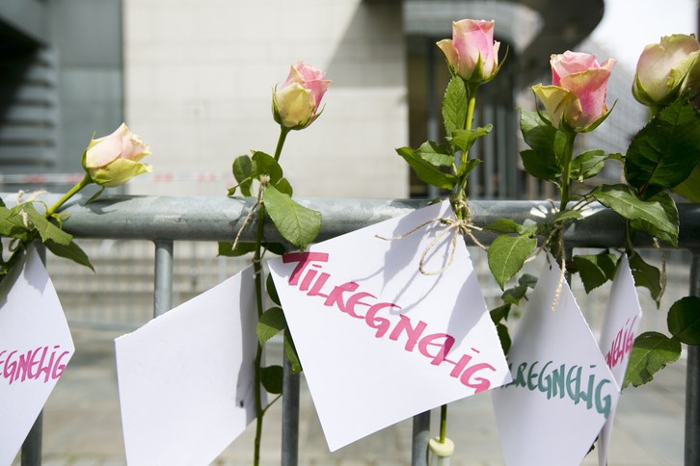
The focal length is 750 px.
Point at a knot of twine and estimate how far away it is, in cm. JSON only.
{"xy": [449, 229], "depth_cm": 57.0}
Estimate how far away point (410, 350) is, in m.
0.563
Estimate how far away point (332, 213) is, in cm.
60.7
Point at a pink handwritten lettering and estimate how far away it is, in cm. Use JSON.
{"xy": [385, 320], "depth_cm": 56.7}
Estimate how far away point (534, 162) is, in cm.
58.2
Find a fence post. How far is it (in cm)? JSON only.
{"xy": [163, 277], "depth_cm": 63.3}
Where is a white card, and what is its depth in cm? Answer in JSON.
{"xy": [388, 323], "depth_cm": 56.7}
